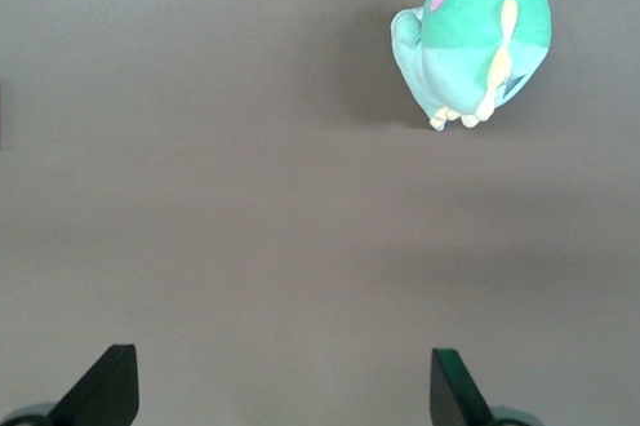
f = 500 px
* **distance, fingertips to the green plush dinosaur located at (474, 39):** 12.0in.
